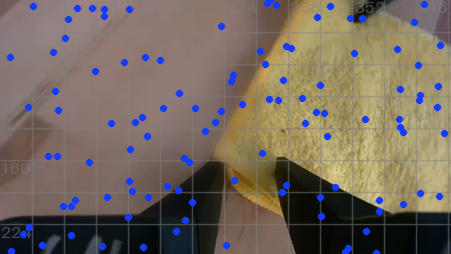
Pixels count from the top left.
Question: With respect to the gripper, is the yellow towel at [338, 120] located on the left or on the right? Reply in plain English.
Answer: Pretty sure it's right.

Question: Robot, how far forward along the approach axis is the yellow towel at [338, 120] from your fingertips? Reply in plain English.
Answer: I'd say 2 cm.

